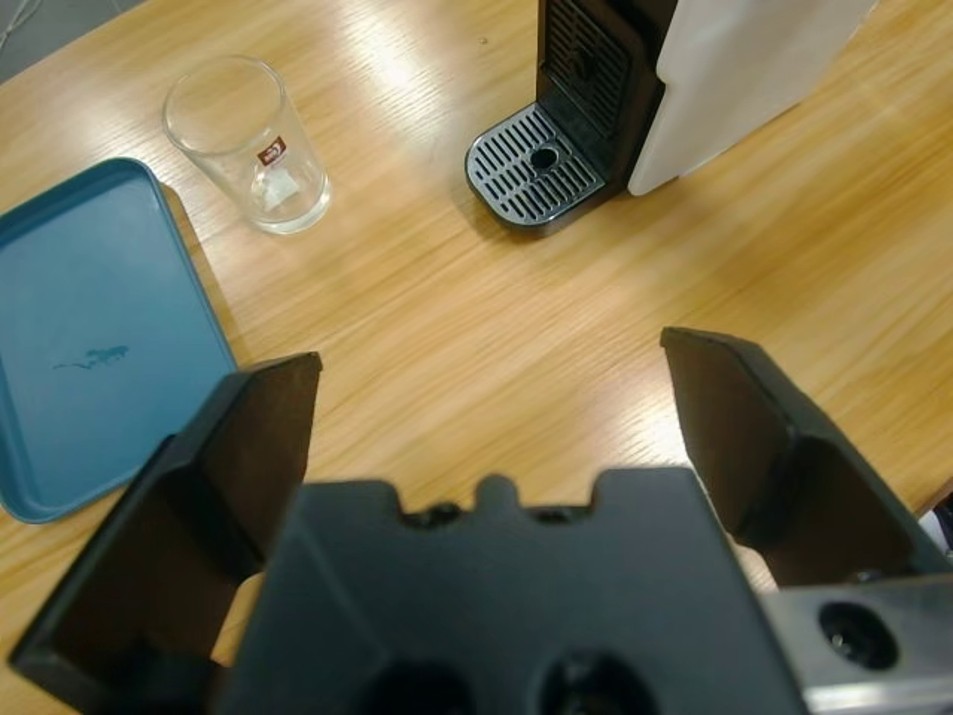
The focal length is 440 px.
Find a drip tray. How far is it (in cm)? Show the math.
Location: (527, 170)
Opposite edges: (488, 206), (567, 138)
Apparent span = √((567 - 488)² + (206 - 138)²) = 104 px
Physical span ≈ 7.4 cm
Distance from the camera = focal length × physical span / apparent span = 440 × 7.4 / 104 = 31.3 cm
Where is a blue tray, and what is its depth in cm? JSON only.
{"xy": [113, 349], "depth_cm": 30.7}
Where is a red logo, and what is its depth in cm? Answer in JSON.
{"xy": [276, 149], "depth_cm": 25.8}
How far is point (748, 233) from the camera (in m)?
0.318
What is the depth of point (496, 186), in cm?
30.3
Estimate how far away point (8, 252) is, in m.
0.326
